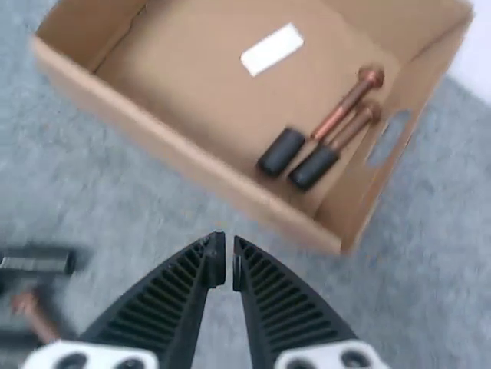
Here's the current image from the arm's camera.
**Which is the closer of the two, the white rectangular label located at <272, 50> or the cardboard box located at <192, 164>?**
cardboard box

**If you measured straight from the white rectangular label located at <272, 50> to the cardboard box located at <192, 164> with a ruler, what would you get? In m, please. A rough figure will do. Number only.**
0.13

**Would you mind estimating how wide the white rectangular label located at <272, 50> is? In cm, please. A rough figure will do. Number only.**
2

